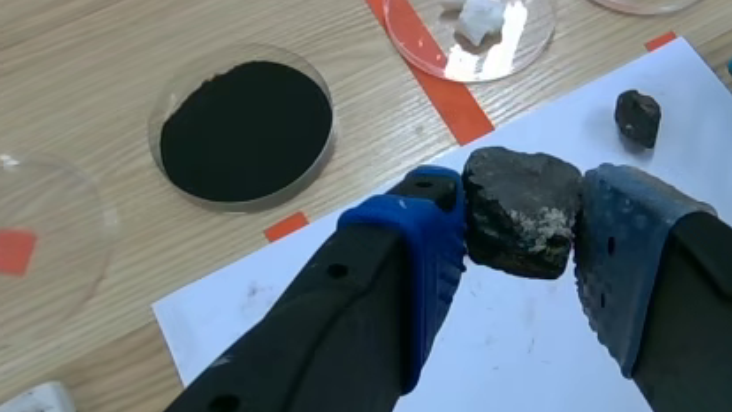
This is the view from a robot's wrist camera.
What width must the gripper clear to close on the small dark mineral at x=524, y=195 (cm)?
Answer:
2.1 cm
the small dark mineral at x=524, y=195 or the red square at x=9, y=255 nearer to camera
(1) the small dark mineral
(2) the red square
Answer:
(1) the small dark mineral
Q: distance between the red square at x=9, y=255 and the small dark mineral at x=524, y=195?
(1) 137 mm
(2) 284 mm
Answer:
(2) 284 mm
